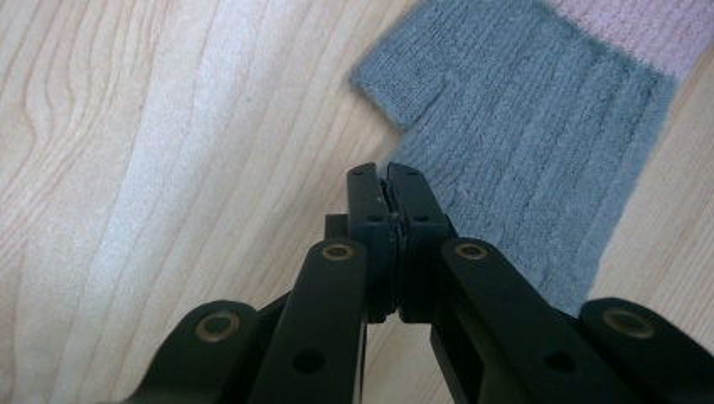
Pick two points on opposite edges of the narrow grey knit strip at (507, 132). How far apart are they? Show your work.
Real size: about 10.7 cm
Edges: (369, 55), (625, 198)
Size in pixels = sqrt((625 - 369)^2 + (198 - 55)^2) = 293 px
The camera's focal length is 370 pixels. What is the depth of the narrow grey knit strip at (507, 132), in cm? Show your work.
Depth = focal length * real size / size in pixels = 370 * 10.7 / 293 = 13.5 cm
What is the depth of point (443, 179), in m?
0.129
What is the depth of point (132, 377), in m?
0.124
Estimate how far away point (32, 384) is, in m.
0.122
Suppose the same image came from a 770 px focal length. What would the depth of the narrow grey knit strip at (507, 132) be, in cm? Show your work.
Depth = focal length * real size / size in pixels = 770 * 10.7 / 293 = 28.1 cm
